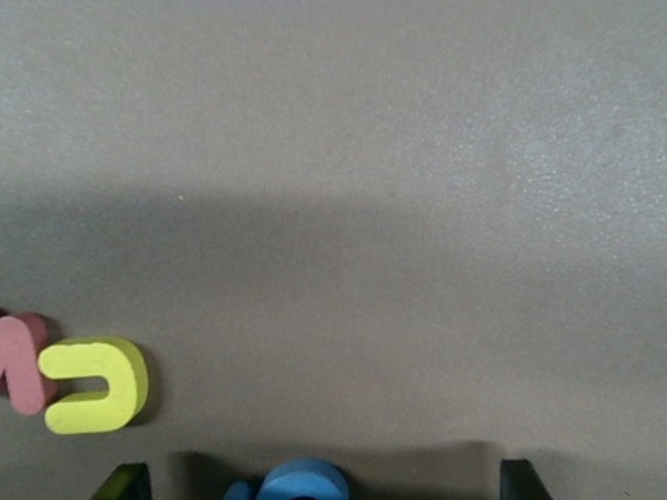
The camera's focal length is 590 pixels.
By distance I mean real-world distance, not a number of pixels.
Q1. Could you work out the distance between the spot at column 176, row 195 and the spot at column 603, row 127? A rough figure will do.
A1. Around 11 cm.

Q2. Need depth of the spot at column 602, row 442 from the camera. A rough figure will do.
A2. Around 15 cm.

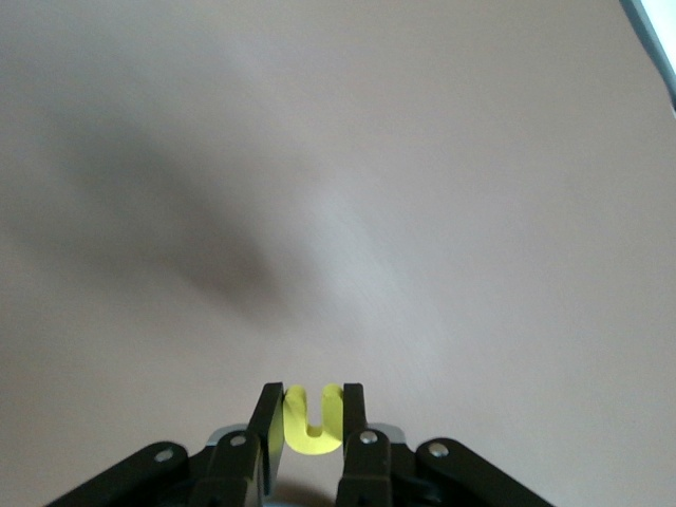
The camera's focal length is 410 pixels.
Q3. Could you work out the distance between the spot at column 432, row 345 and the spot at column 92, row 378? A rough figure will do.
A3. Around 21 cm.

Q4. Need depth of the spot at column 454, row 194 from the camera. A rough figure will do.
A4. Around 26 cm.

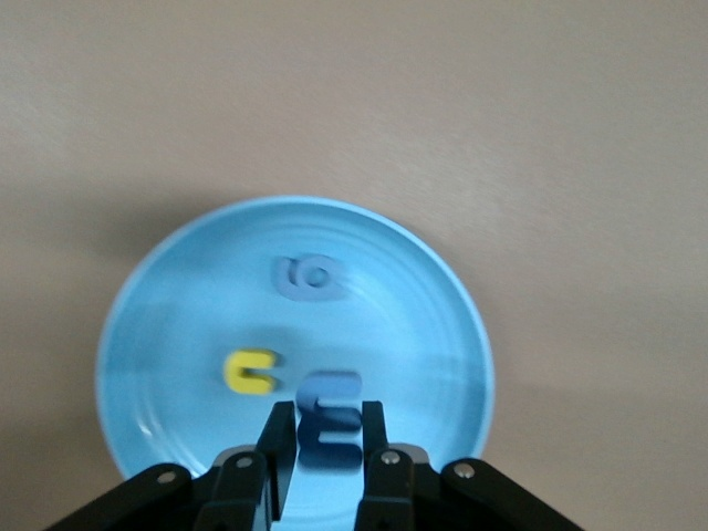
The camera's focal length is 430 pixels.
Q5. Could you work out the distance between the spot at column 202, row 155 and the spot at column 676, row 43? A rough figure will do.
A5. Around 25 cm.

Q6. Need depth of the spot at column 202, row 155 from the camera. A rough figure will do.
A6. Around 22 cm.

